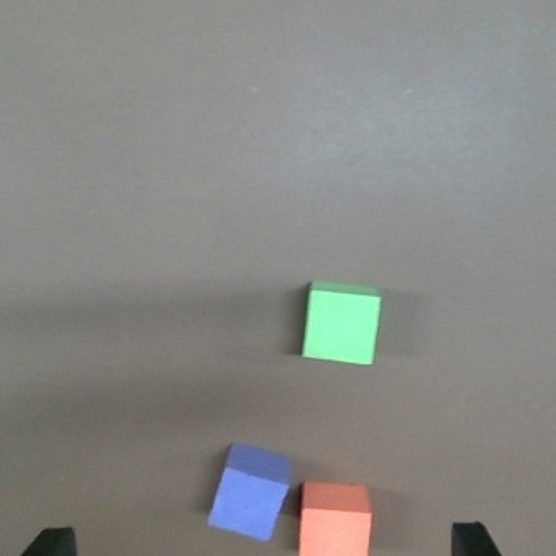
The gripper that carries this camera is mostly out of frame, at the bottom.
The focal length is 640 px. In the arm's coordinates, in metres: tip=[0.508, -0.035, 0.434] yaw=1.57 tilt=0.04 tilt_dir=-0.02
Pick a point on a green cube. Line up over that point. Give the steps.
Green cube: pixel (343, 310)
Spot straight below the gripper: (292, 292)
Gap right in the image ≈ 0.044 m
Gap up in the image ≈ -0.009 m
Image right, in the arm's axes = (cos(yaw), sin(yaw)) = (cos(1.57), sin(1.57)) = (0.001, 1.000)
Image up, in the arm's axes = (-sin(yaw), cos(yaw)) = (-1.000, 0.001)
Move = gap right × image right + gap up × image up = 0.044 × (0.001, 1.000) + (-0.009) × (-1.000, 0.001) = (0.009, 0.044) m
Goal = tip + move = (0.508, -0.035) + (0.009, 0.044) = (0.517, 0.009) m
Distance to move = √(0.009² + 0.044²) = 0.045 m
Lined up before the move (within 0.02 m)? 0.045 ≥ 0.02, so no
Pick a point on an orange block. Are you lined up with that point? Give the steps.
Orange block: pixel (335, 510)
Spot straight below the gripper: (292, 292)
Gap right in the image ≈ 0.035 m
Gap up in the image ≈ -0.195 m
Image right, in the arm's axes = (cos(yaw), sin(yaw)) = (cos(1.57), sin(1.57)) = (0.001, 1.000)
Image up, in the arm's axes = (-sin(yaw), cos(yaw)) = (-1.000, 0.001)
Move = gap right × image right + gap up × image up = 0.035 × (0.001, 1.000) + (-0.195) × (-1.000, 0.001) = (0.195, 0.035) m
Goal = tip + move = (0.508, -0.035) + (0.195, 0.035) = (0.703, 0.000) m
Distance to move = √(0.195² + 0.035²) = 0.198 m
Lined up (within 0.02 m)? 0.198 ≥ 0.02, so no
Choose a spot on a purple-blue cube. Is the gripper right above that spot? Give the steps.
Purple-blue cube: pixel (256, 479)
Spot straight below the gripper: (292, 292)
Gap right in the image ≈ -0.035 m
Gap up in the image ≈ -0.161 m
Image right, in the arm's axes = (cos(yaw), sin(yaw)) = (cos(1.57), sin(1.57)) = (0.001, 1.000)
Image up, in the arm's axes = (-sin(yaw), cos(yaw)) = (-1.000, 0.001)
Move = gap right × image right + gap up × image up = -0.035 × (0.001, 1.000) + (-0.161) × (-1.000, 0.001) = (0.161, -0.035) m
Goal = tip + move = (0.508, -0.035) + (0.161, -0.035) = (0.669, -0.070) m
Distance to move = √(0.161² + (-0.035)²) = 0.165 m
Lined up (within 0.02 m)? 0.165 ≥ 0.02, so no
